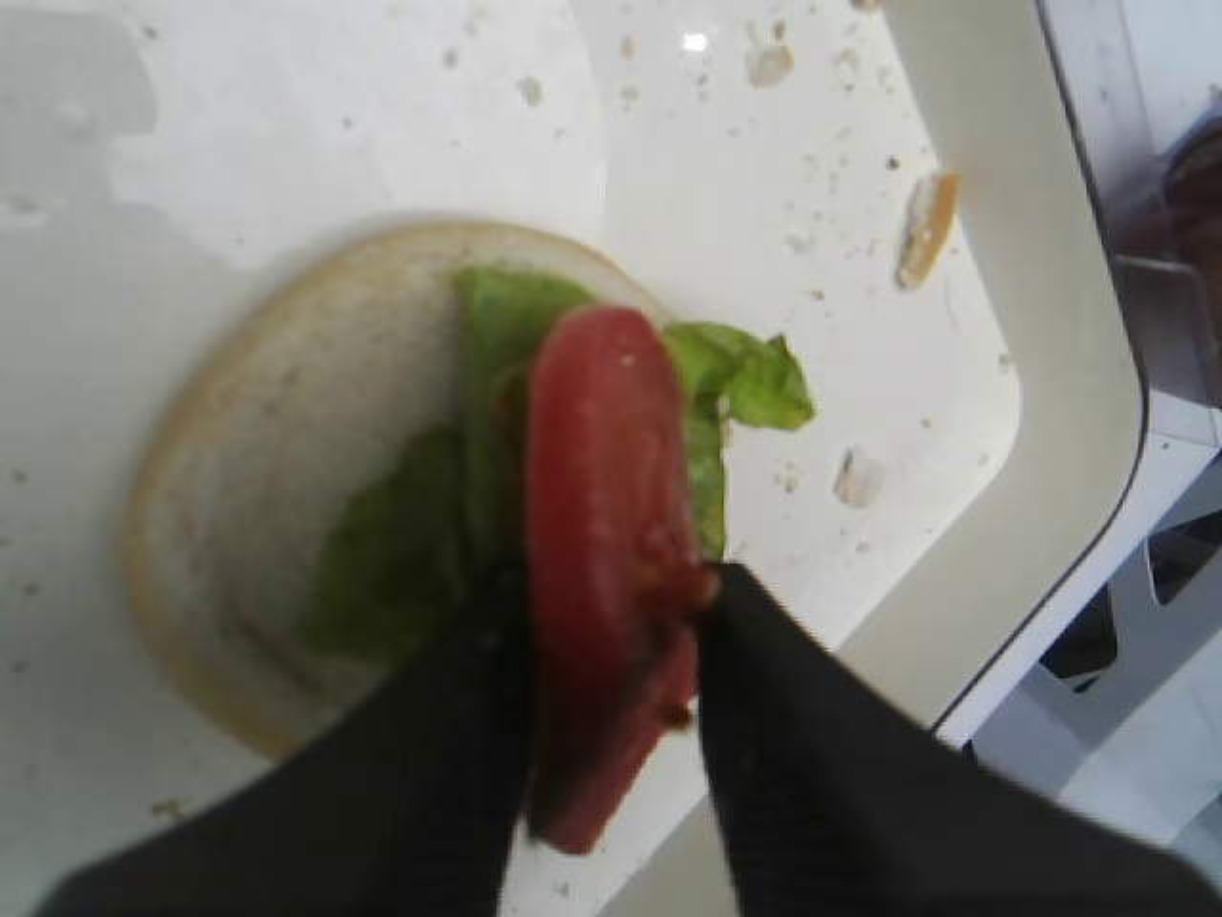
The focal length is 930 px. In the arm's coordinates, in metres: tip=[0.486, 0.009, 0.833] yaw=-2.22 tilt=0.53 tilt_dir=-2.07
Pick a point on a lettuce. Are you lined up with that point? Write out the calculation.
Lettuce: pixel (430, 554)
Going straight down, the gripper lands at: (489, 519)
Gap right in the image ~ -0.017 m
Gap up in the image ~ 0.004 m
Image right, in the arm's axes = (cos(yaw), sin(yaw)) = (cos(-2.22), sin(-2.22)) = (-0.605, -0.797)
Image up, in the arm's axes = (-sin(yaw), cos(yaw)) = (0.797, -0.605)
Move = gap right * image right + gap up * image up = -0.017 * (-0.605, -0.797) + 0.004 * (0.797, -0.605) = (0.013, 0.011) m
New position = tip + move = (0.486, 0.009) + (0.013, 0.011) = (0.499, 0.020) m
Length of the move = sqrt(0.013**2 + 0.011**2) = 0.017 m
Lined up (within 0.02 m)? 0.017 < 0.02, so yes
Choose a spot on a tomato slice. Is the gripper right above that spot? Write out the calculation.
Tomato slice: pixel (608, 554)
Going straight down, the gripper lands at: (489, 519)
Gap right in the image ~ -0.011 m, after correcting for the viewing angle (in raw pixels, the point is right of the landing spot)
Gap up in the image ~ 0.019 m, after correcting for the viewing angle (in raw pixels, the point is below the landing spot)
Image right, in the arm's axes = (cos(yaw), sin(yaw)) = (cos(-2.22), sin(-2.22)) = (-0.605, -0.797)
Image up, in the arm's axes = (-sin(yaw), cos(yaw)) = (0.797, -0.605)
Move = gap right * image right + gap up * image up = -0.011 * (-0.605, -0.797) + 0.019 * (0.797, -0.605) = (0.022, -0.003) m
New position = tip + move = (0.486, 0.009) + (0.022, -0.003) = (0.508, 0.006) m
Length of the move = sqrt(0.022**2 + (-0.003)**2) = 0.022 m
Lined up (within 0.02 m)? 0.022 >= 0.02, so no
